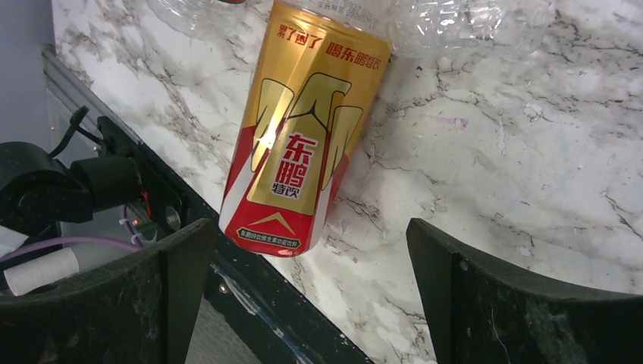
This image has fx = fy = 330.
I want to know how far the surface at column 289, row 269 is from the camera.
29.3cm

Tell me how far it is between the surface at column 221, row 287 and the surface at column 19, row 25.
48.8cm

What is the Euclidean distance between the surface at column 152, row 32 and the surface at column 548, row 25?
33.6cm

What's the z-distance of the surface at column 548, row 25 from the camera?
14.5cm

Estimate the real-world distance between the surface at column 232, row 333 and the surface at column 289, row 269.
15.0cm

